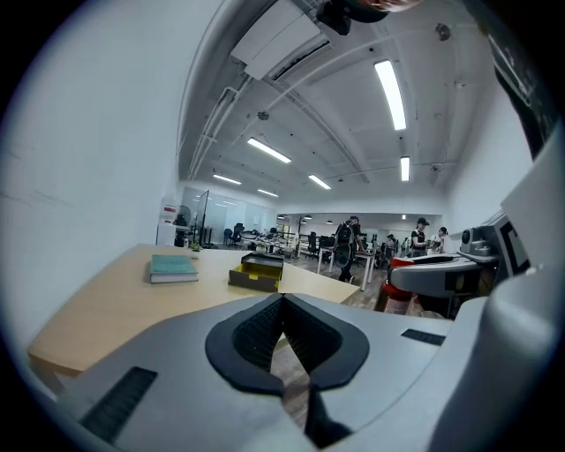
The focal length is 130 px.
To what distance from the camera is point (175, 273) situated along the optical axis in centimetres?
37.0

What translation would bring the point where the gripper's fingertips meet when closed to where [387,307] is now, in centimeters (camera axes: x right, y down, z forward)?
(12.4, 4.9, 1.6)

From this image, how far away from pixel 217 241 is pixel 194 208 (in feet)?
5.370

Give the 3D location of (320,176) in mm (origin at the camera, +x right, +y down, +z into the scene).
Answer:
(1638, -2226, 5588)

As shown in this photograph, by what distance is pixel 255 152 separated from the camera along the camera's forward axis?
4.409m

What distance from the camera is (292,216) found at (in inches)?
238.62

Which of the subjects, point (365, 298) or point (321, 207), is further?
point (321, 207)

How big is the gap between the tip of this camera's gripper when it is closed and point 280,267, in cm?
52.4

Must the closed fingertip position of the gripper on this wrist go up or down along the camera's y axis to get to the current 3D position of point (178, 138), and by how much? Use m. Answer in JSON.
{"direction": "up", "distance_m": 1.507}

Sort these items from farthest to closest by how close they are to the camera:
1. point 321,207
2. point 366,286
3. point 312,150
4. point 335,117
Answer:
point 321,207 > point 312,150 > point 366,286 > point 335,117

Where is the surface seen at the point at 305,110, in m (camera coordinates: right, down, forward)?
(0.444, -2.343, 2.183)

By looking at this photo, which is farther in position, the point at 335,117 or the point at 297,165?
the point at 297,165

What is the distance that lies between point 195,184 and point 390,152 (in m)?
6.858

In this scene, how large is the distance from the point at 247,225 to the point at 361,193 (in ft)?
17.026

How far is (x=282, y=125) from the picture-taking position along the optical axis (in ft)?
9.779

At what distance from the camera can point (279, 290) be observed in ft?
1.642

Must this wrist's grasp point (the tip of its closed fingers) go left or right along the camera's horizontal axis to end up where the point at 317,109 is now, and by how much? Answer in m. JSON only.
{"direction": "right", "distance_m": 0.693}

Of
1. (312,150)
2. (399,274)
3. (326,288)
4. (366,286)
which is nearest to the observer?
(399,274)

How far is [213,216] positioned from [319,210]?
4555mm

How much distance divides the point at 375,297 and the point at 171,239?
3882 mm

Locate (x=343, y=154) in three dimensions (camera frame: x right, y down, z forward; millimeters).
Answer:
(1778, -2116, 3425)

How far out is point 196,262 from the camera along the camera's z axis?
637mm

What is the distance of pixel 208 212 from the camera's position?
198.13 inches

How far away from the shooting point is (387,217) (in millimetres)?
5191

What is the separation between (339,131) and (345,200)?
10.934ft

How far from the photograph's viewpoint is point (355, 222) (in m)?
2.558

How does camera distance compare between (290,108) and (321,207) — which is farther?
(321,207)
